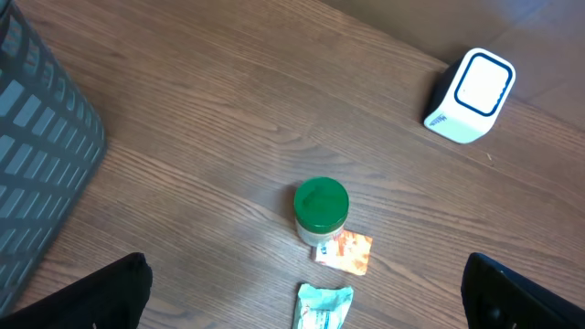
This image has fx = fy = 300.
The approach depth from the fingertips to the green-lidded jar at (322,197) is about 231 mm.
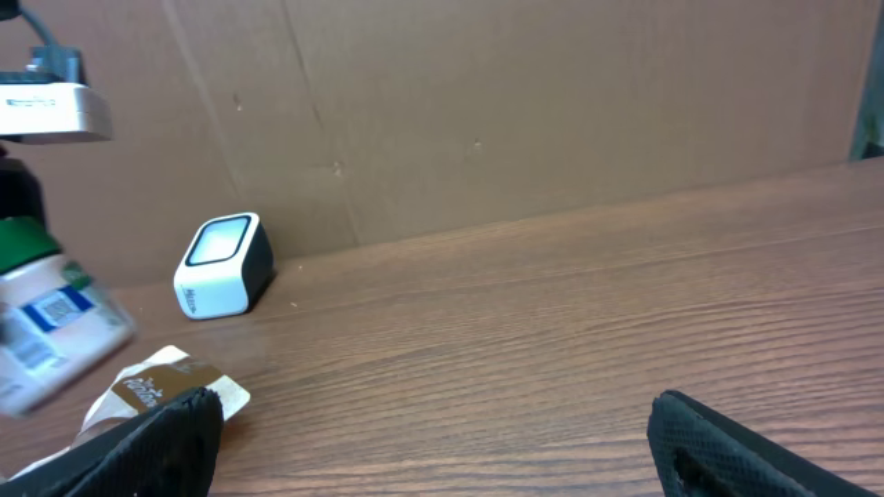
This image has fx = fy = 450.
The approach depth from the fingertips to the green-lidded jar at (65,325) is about 113 mm.
